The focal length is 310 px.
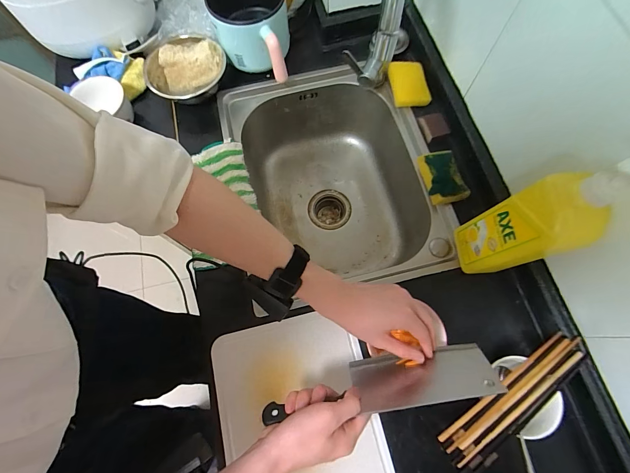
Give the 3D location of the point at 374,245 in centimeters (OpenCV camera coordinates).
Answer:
(14.7, 2.3, 76.6)

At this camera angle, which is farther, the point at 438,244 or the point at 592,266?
the point at 438,244

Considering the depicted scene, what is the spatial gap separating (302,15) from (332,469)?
0.917 meters

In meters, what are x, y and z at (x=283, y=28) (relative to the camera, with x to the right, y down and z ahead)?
(-0.066, -0.432, 0.642)

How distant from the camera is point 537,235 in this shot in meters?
0.383

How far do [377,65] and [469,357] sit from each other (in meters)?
0.551

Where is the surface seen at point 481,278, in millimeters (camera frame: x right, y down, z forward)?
(291, 74, 539)

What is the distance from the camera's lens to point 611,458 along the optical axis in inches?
18.02

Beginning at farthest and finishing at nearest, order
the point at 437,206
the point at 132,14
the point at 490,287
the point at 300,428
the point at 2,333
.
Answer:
the point at 132,14 → the point at 437,206 → the point at 490,287 → the point at 300,428 → the point at 2,333

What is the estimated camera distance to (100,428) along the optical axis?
0.410m

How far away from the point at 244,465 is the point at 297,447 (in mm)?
53

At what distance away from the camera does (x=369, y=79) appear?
24.77 inches

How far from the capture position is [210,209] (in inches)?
12.48

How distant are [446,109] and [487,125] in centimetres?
8.7

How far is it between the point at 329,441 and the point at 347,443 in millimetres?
29

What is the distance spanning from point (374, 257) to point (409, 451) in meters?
0.397

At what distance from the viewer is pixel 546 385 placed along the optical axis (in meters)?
0.430

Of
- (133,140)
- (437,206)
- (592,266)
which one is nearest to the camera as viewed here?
(133,140)

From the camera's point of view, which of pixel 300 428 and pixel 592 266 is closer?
pixel 300 428

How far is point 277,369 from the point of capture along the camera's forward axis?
496mm

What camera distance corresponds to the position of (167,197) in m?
0.290

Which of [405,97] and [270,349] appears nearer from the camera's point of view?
[270,349]

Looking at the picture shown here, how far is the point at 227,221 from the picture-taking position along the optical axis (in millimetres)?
328
